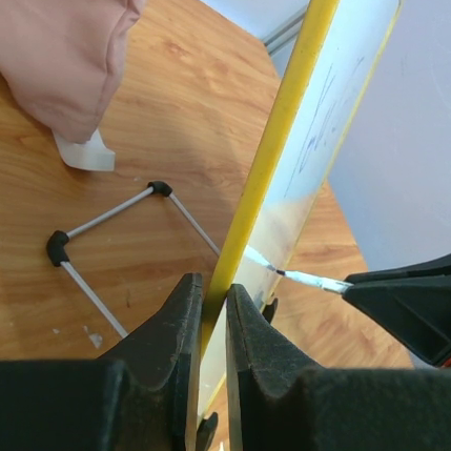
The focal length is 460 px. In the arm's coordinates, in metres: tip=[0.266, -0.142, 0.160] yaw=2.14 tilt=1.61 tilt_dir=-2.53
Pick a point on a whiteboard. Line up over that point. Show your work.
Whiteboard: at (292, 144)
Spot straight below the gripper: (214, 289)
Offset right in the picture ~ -0.018 m, after correcting for the viewing angle (in raw pixels, the point is right of the landing spot)
Offset up in the picture ~ 0.019 m
Picture right, in the arm's axes = (cos(yaw), sin(yaw)) = (cos(2.14), sin(2.14)) = (-0.539, 0.842)
Picture up, in the arm's axes = (-sin(yaw), cos(yaw)) = (-0.842, -0.539)
Move = offset right * picture right + offset up * picture up = -0.018 * (-0.539, 0.842) + 0.019 * (-0.842, -0.539) = (-0.006, -0.025) m
Target = tip + move = (0.266, -0.142) + (-0.006, -0.025) = (0.260, -0.167) m
Length of the move = sqrt((-0.006)**2 + (-0.025)**2) = 0.026 m
Already lined up (within 0.02 m)? 0.026 >= 0.02, so no
